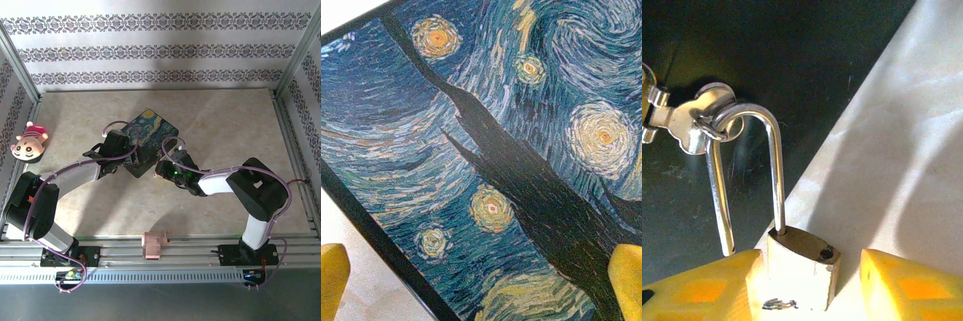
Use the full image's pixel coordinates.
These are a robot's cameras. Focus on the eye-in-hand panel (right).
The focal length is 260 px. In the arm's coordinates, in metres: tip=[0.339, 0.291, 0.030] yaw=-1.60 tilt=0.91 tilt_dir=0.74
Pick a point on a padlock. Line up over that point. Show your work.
Padlock: pixel (797, 264)
Going straight down, the gripper lands at: (826, 259)
Gap right in the image: about -0.011 m
Gap up in the image: about -0.002 m
Image right, in the arm's axes = (cos(yaw), sin(yaw)) = (cos(-1.60), sin(-1.60)) = (-0.029, -1.000)
Image up, in the arm's axes = (-sin(yaw), cos(yaw)) = (1.000, -0.029)
Move = gap right * image right + gap up * image up = -0.011 * (-0.029, -1.000) + (-0.002) * (1.000, -0.029) = (-0.002, 0.011) m
New position = tip + move = (0.339, 0.291) + (-0.002, 0.011) = (0.337, 0.302) m
Length of the move = sqrt((-0.002)^2 + 0.011^2) = 0.011 m
Lined up already (within 0.02 m)? 0.011 < 0.02, so yes
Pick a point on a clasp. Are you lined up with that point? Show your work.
Clasp: pixel (676, 117)
Going straight down, the gripper lands at: (826, 259)
Gap right in the image: about -0.016 m
Gap up in the image: about 0.047 m
Image right, in the arm's axes = (cos(yaw), sin(yaw)) = (cos(-1.60), sin(-1.60)) = (-0.029, -1.000)
Image up, in the arm's axes = (-sin(yaw), cos(yaw)) = (1.000, -0.029)
Move = gap right * image right + gap up * image up = -0.016 * (-0.029, -1.000) + 0.047 * (1.000, -0.029) = (0.047, 0.015) m
New position = tip + move = (0.339, 0.291) + (0.047, 0.015) = (0.386, 0.306) m
Length of the move = sqrt(0.047^2 + 0.015^2) = 0.049 m
Lined up (within 0.02 m)? 0.049 >= 0.02, so no
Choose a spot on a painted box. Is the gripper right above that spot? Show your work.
Painted box: pixel (797, 40)
Going straight down, the gripper lands at: (826, 259)
Gap right in the image: about 0.009 m (measured in the arm's xy plane; from this camera angle, the point appears left of the landing spot)
Gap up in the image: about 0.074 m
Image right, in the arm's axes = (cos(yaw), sin(yaw)) = (cos(-1.60), sin(-1.60)) = (-0.029, -1.000)
Image up, in the arm's axes = (-sin(yaw), cos(yaw)) = (1.000, -0.029)
Move = gap right * image right + gap up * image up = 0.009 * (-0.029, -1.000) + 0.074 * (1.000, -0.029) = (0.074, -0.011) m
New position = tip + move = (0.339, 0.291) + (0.074, -0.011) = (0.413, 0.280) m
Length of the move = sqrt(0.074^2 + (-0.011)^2) = 0.075 m
Lined up (within 0.02 m)? 0.075 >= 0.02, so no
